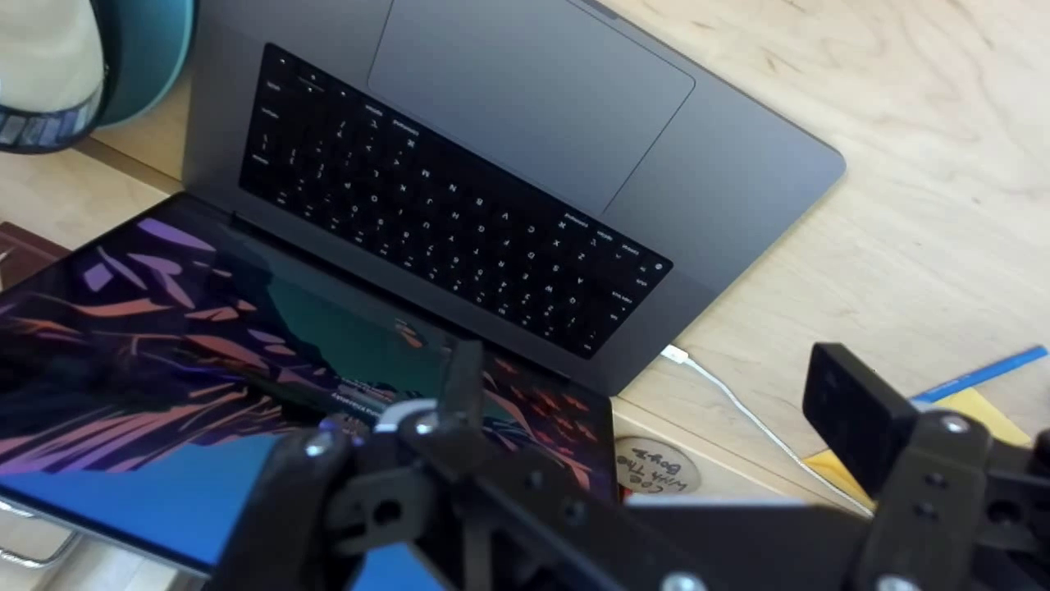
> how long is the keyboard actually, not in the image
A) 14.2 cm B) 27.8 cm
B)
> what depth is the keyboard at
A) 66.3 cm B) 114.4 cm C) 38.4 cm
C)
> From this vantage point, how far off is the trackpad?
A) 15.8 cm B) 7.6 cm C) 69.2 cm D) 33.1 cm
D)
